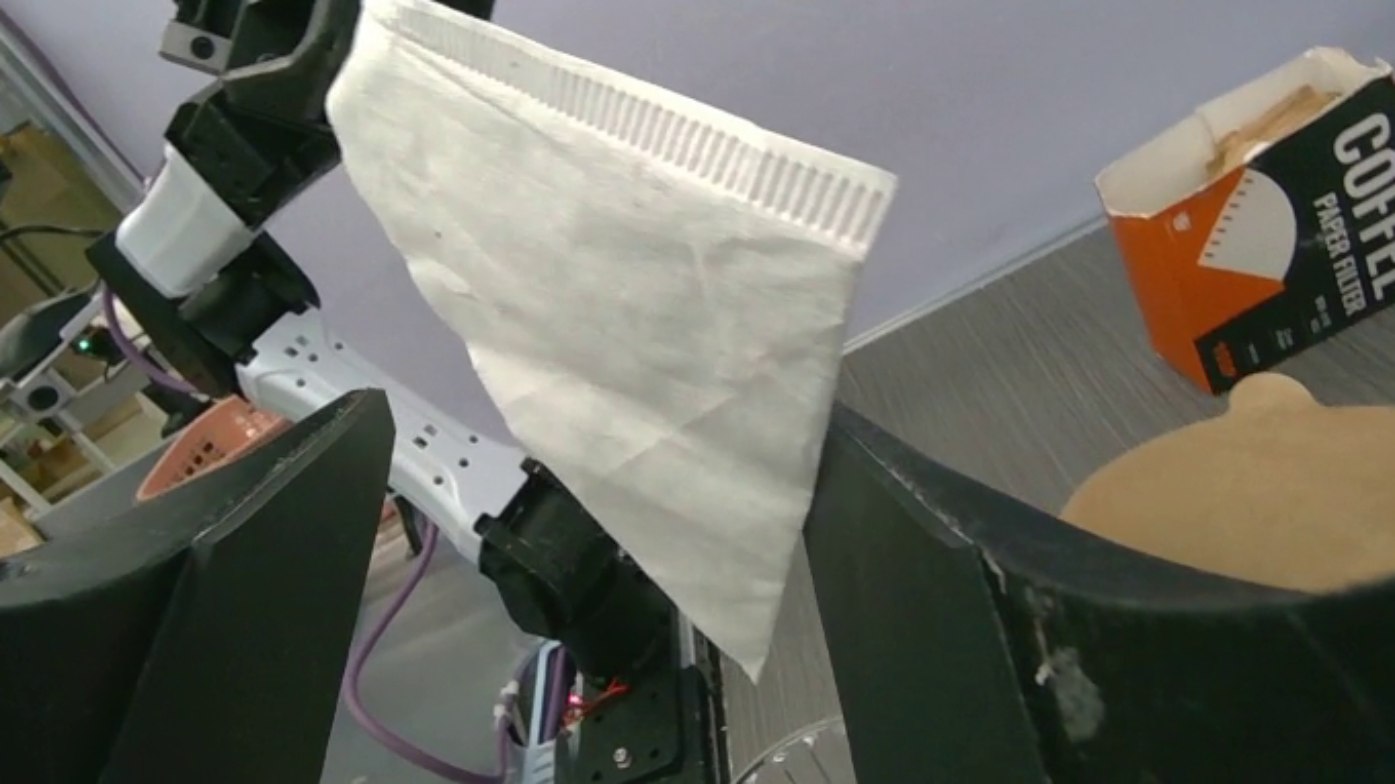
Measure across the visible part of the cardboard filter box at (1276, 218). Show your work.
Physical span ~ 14.3 cm
Endpoints: (1215, 99), (1336, 332)
Span in the image = sqrt((1336 - 1215)**2 + (332 - 99)**2) = 263 px
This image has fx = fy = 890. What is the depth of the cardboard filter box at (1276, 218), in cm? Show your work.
Depth = focal length * physical span / span in the image = 890 * 14.3 / 263 = 48.4 cm
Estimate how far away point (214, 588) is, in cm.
8.3
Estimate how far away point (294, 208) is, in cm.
79.0
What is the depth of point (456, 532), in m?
0.528
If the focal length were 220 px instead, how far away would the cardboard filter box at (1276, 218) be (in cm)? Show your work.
Depth = focal length * physical span / span in the image = 220 * 14.3 / 263 = 12.0 cm
